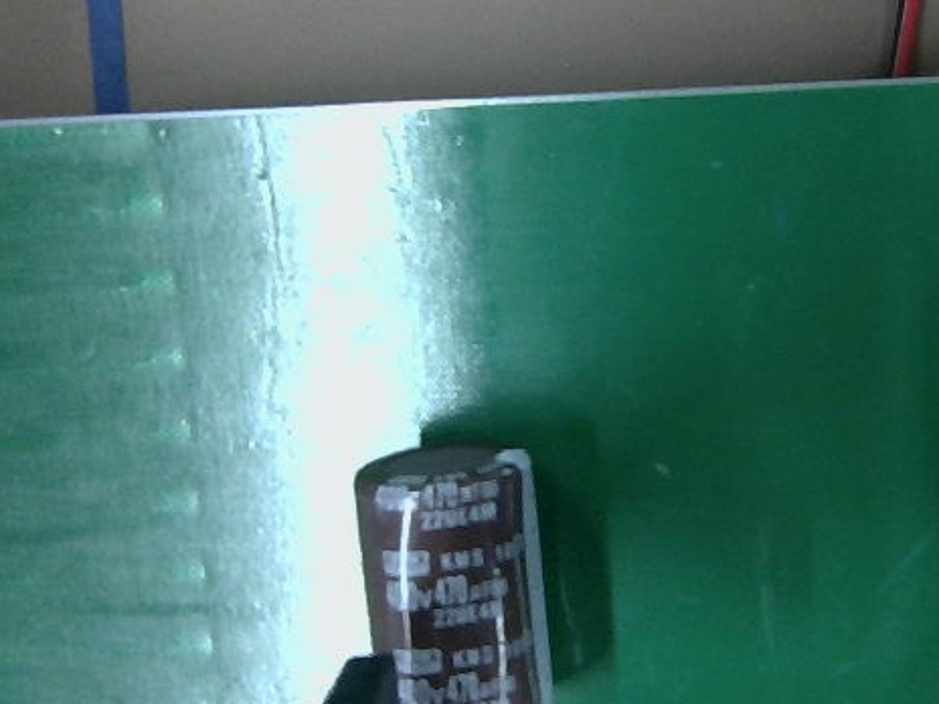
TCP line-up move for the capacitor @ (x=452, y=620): 1.4 inches to the left; 0.4 inches up
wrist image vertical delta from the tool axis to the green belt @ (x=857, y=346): 2.2 inches up
